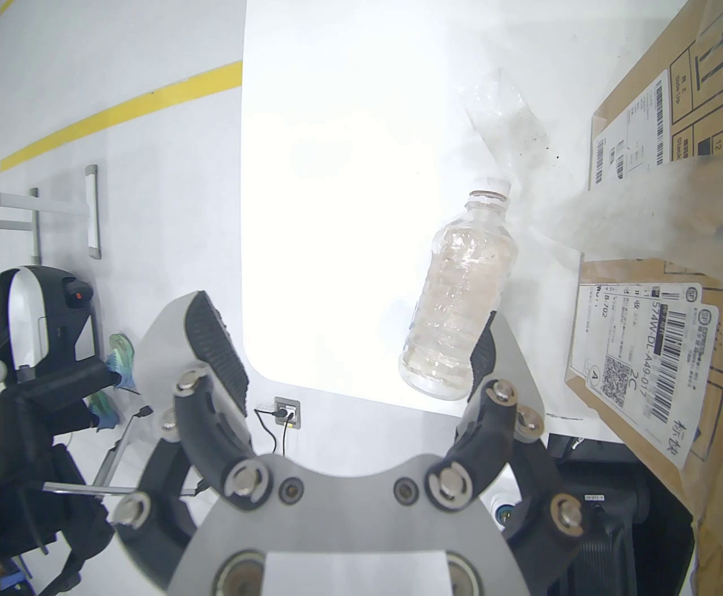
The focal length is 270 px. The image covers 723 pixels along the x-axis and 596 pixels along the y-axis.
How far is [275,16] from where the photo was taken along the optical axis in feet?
0.941

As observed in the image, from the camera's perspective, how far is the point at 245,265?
33.4 cm

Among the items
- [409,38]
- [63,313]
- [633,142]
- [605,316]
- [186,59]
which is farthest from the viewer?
[63,313]

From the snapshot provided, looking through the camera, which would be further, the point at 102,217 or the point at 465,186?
the point at 102,217

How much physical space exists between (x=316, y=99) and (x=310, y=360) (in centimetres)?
29.1

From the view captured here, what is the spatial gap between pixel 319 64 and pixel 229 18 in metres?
1.184

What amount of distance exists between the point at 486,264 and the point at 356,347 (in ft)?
0.529

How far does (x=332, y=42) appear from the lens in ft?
0.889

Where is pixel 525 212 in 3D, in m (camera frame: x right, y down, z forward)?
(0.154, -0.077, 0.235)

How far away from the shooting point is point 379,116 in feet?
0.869

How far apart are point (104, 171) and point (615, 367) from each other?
1.917 m

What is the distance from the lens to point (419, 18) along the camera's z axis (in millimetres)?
242

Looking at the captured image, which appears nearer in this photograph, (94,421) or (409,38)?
(409,38)

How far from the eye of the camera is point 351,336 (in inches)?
11.78

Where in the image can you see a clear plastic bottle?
(460, 298)

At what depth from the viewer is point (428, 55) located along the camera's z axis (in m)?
0.244

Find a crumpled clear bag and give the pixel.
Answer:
(505, 130)

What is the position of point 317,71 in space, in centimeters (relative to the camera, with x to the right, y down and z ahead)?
(-3.7, -24.5, 28.0)

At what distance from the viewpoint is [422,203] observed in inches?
10.29
